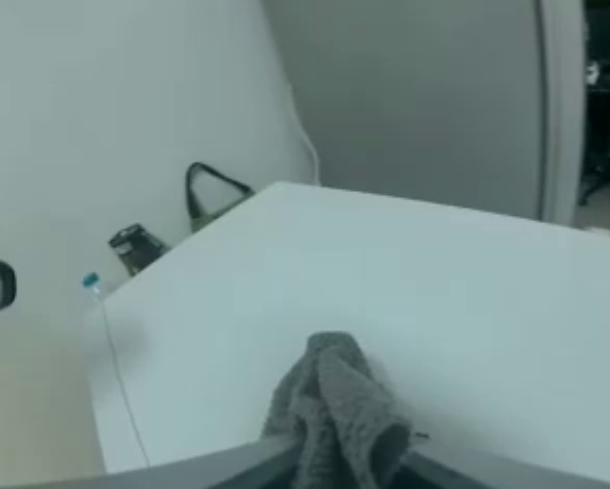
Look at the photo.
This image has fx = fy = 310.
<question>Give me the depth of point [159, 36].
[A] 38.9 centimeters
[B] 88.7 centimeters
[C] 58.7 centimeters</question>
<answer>[C]</answer>
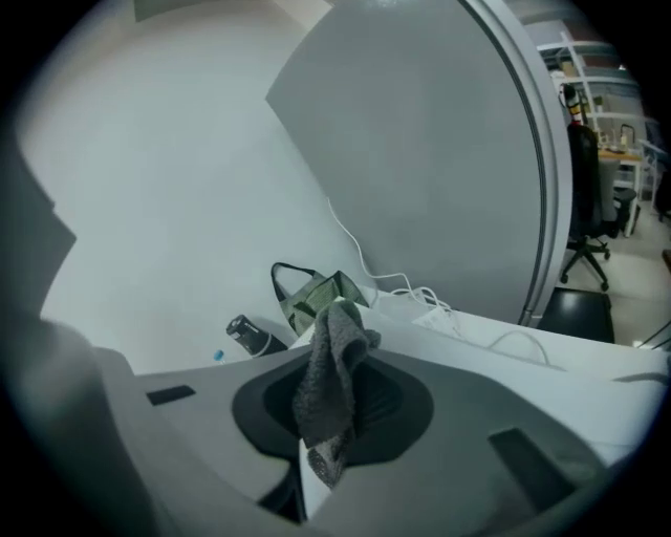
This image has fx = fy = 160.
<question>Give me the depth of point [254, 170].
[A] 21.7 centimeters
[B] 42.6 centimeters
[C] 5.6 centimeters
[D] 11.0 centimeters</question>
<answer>[B]</answer>
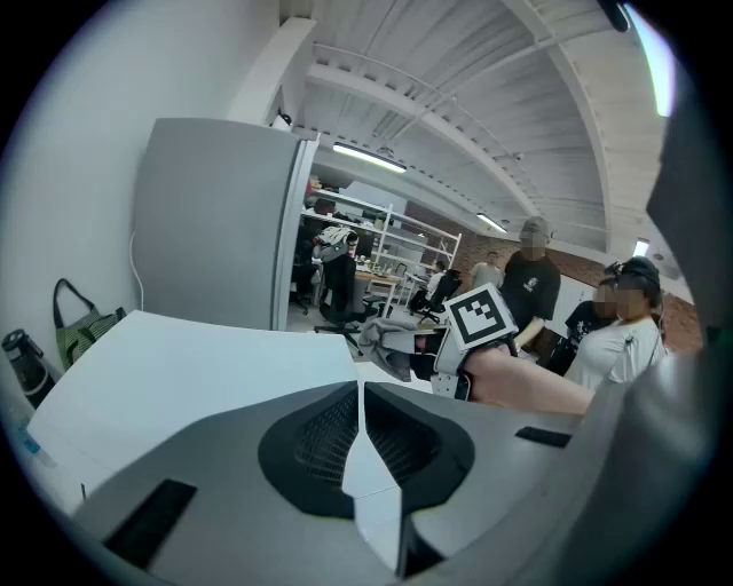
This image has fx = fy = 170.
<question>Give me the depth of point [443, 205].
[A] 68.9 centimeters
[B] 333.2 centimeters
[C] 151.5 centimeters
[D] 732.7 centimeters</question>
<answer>[B]</answer>
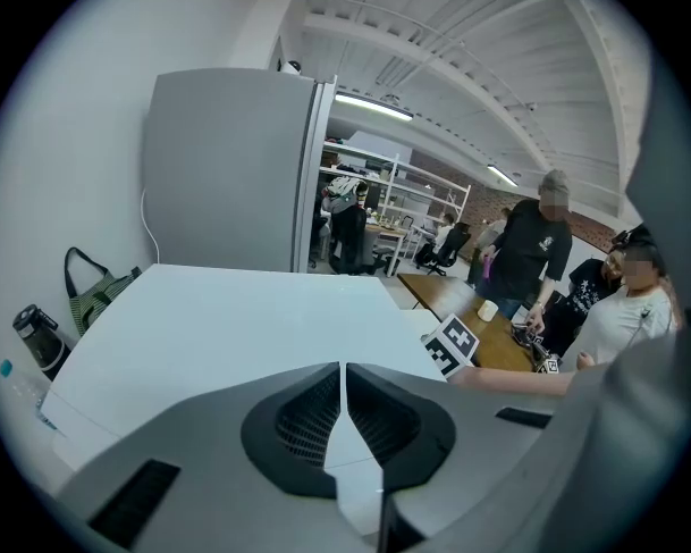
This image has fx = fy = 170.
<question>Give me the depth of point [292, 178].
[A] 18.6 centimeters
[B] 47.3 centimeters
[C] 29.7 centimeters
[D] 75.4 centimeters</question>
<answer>[B]</answer>
